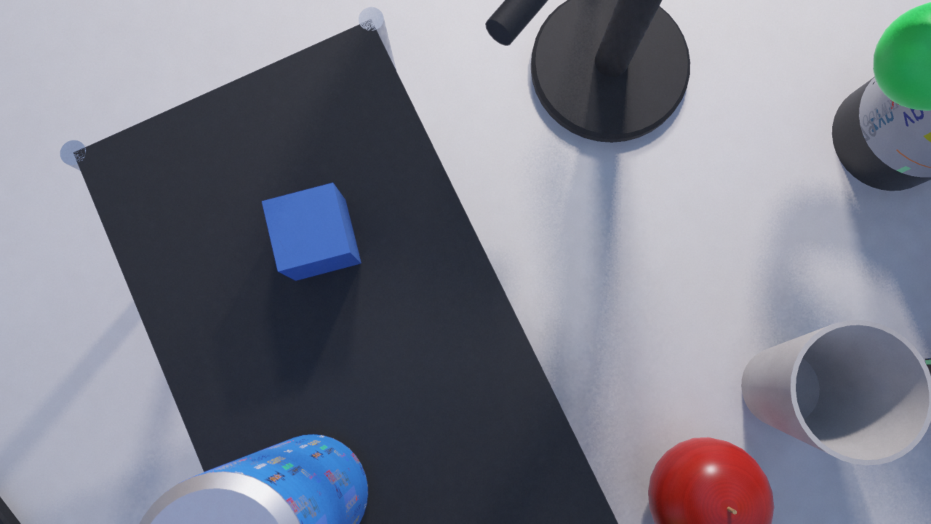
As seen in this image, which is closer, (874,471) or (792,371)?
(792,371)

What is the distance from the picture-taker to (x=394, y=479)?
13.33 inches

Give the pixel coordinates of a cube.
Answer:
(310, 232)

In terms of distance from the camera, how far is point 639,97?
1.814 feet

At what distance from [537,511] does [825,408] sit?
288mm

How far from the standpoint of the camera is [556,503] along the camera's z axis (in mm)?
337

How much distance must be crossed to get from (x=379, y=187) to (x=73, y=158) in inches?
6.16

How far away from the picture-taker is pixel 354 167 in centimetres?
36.2

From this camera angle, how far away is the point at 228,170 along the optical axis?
1.186 feet

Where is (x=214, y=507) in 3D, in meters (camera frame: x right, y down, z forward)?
(-0.073, 0.071, 0.208)

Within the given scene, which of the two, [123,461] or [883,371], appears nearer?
[883,371]

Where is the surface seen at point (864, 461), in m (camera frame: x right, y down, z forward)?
(0.232, 0.116, 0.417)

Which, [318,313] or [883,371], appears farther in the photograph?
[883,371]

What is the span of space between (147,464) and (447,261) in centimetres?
32.1

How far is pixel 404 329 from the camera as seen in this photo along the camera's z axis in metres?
0.349

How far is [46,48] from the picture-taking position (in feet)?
1.891

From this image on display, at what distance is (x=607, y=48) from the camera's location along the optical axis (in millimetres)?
518

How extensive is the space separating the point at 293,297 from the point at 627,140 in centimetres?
31.6
